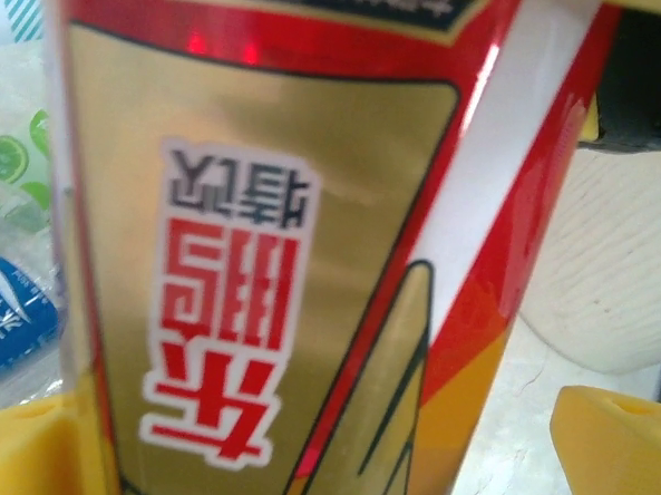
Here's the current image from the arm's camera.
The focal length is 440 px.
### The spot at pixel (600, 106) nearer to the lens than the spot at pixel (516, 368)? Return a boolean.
True

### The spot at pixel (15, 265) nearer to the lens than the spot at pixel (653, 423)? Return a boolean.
False

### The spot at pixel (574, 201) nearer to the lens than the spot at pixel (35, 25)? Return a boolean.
True

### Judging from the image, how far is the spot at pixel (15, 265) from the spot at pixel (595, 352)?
48.5 cm.

